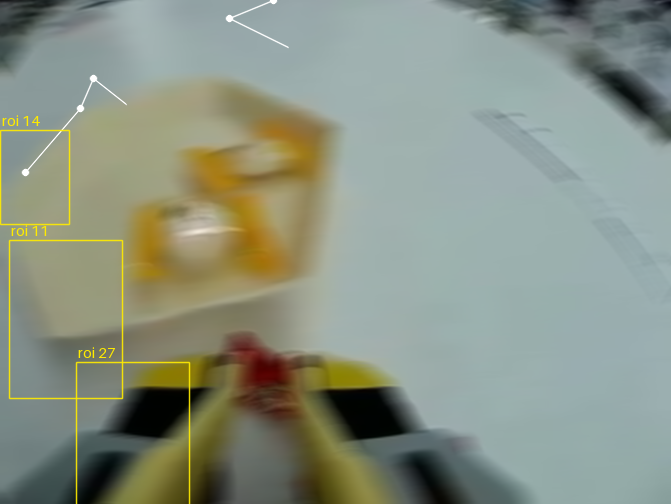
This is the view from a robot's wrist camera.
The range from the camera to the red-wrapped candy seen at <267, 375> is 135 mm.
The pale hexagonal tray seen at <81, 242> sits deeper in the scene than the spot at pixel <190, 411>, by 85 mm.
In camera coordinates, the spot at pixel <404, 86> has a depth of 331 mm.
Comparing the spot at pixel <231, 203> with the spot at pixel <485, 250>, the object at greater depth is the spot at pixel <485, 250>.
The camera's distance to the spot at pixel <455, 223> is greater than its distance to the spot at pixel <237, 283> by 56 mm.
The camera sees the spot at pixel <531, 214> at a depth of 230 mm.
